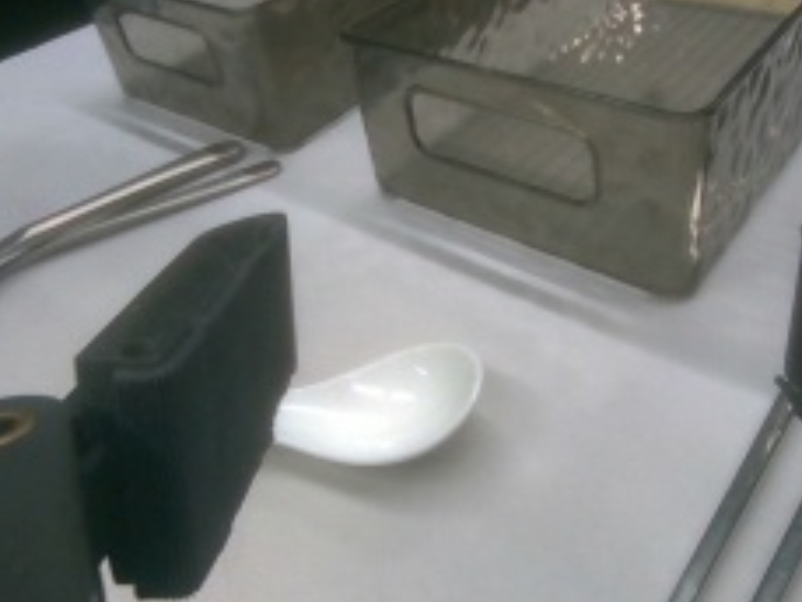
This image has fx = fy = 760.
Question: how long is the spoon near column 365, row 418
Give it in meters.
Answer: Roughly 0.061 meters.

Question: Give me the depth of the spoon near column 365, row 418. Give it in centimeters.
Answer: Roughly 23.1 centimeters.

